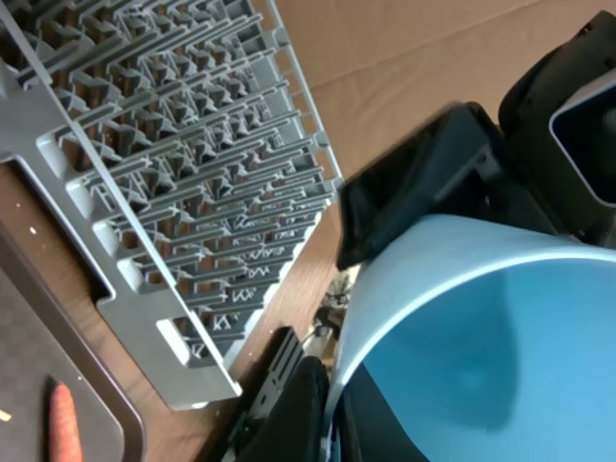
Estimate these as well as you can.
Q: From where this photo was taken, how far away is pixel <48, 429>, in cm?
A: 35.7 cm
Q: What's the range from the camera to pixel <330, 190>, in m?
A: 0.831 m
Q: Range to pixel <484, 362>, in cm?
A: 13.2 cm
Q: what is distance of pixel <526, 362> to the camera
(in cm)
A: 12.2 cm
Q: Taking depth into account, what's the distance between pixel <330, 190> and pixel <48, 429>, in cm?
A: 59.7 cm
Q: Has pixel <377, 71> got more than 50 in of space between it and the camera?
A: No
